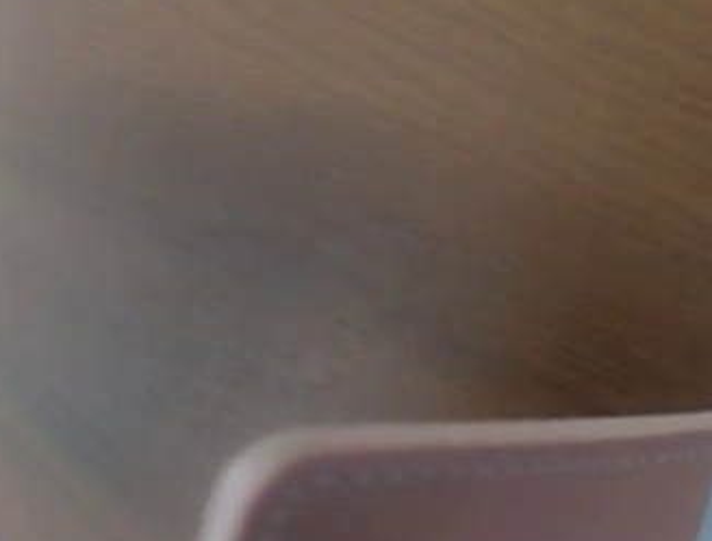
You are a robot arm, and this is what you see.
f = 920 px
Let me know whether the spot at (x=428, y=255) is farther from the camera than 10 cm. yes
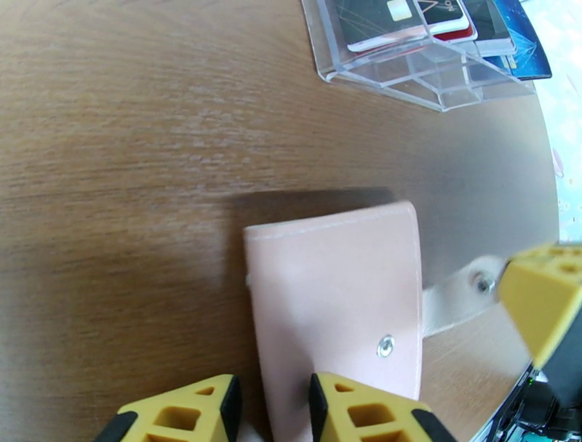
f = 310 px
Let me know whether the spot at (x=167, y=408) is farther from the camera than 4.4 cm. yes
